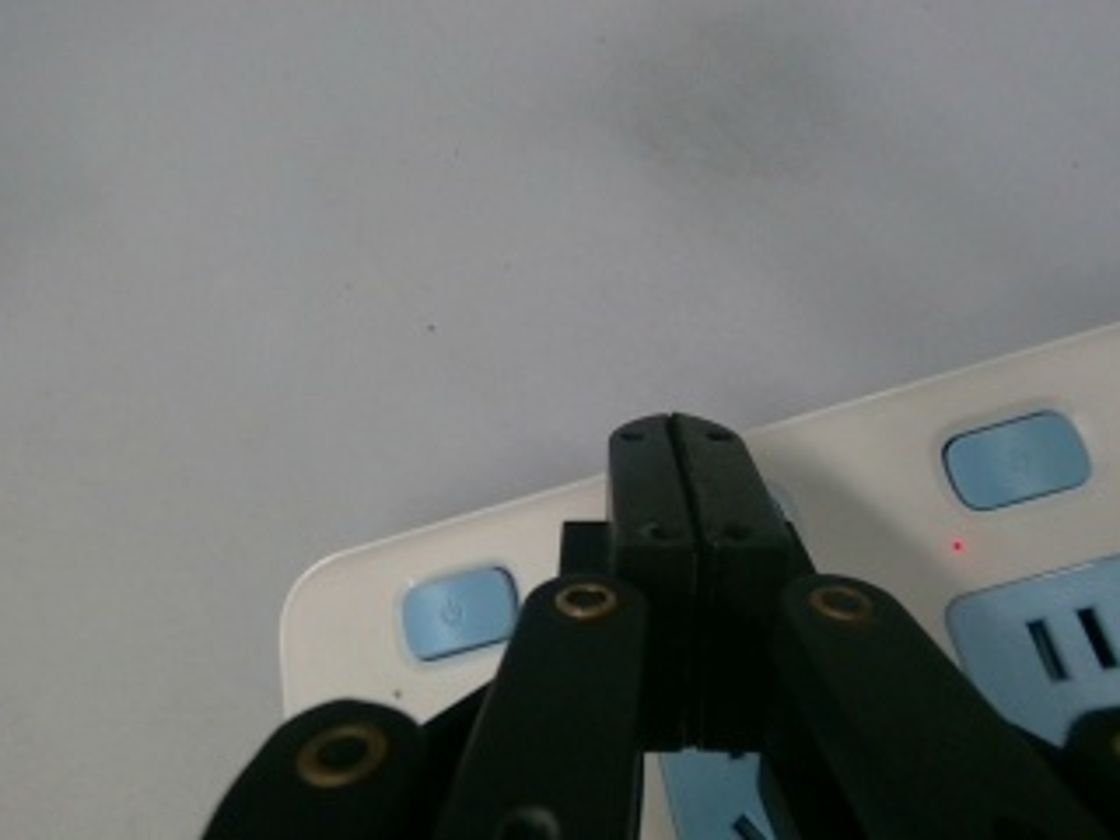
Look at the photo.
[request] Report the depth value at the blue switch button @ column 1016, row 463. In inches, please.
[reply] 4 in
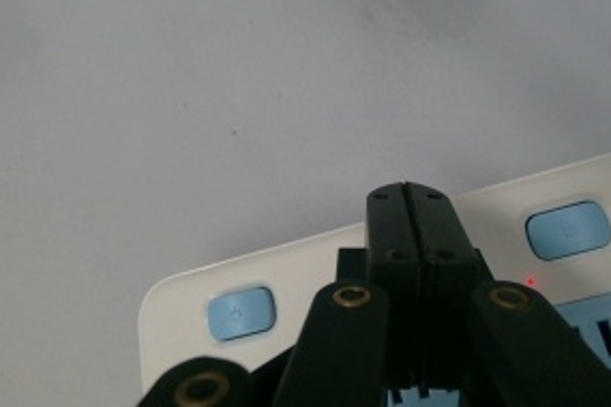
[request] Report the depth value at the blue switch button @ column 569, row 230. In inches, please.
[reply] 4 in
